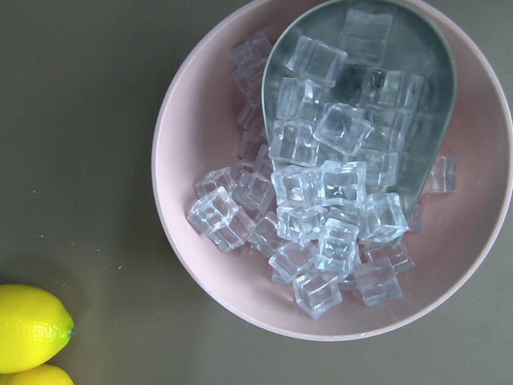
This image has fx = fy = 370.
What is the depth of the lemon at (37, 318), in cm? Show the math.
Physical size ~ 6.0 cm
Opposite edges: (37, 288), (37, 365)
Size in the image = 365 - 288 = 77 px
Distance = focal length * physical size / size in the image = 370 * 6.0 / 77 = 28.8 cm
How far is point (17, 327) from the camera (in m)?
0.281
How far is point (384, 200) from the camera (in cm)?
21.7
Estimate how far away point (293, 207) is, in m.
0.227
